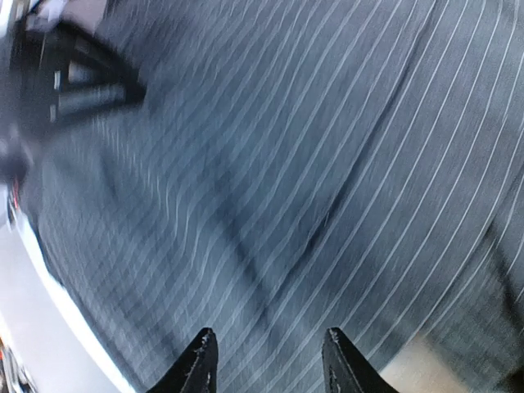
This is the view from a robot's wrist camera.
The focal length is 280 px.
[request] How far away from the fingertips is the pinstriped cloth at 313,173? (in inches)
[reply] 3.7
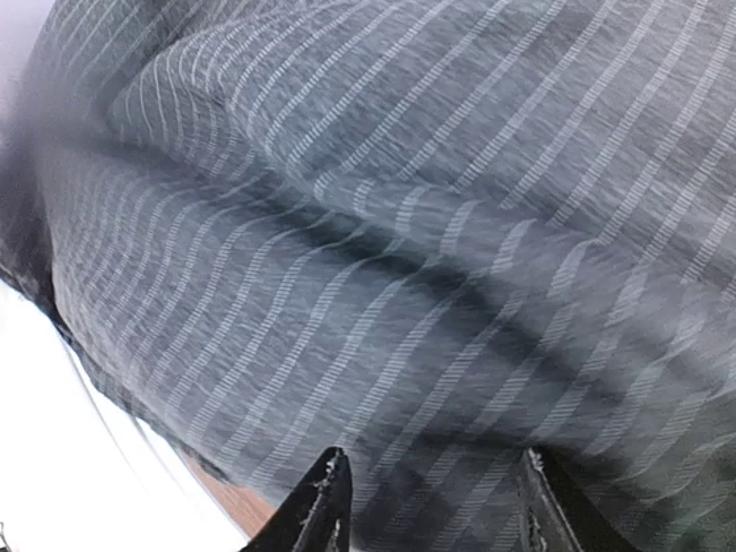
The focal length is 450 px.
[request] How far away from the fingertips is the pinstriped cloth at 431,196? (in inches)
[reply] 2.7
